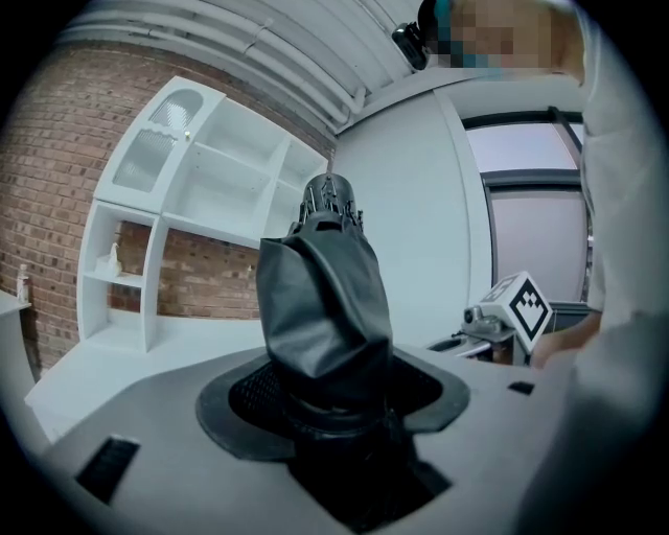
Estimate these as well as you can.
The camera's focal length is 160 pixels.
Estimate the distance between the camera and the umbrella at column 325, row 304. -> 7.8 cm
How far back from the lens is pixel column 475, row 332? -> 16.2 cm
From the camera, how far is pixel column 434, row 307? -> 70.6 cm
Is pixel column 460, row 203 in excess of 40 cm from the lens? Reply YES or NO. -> YES
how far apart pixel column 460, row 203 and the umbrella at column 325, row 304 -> 98.4 cm
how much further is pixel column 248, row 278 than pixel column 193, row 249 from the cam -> 23.6 cm
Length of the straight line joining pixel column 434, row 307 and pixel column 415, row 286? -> 14.7 cm
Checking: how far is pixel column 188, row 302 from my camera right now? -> 68.9 cm
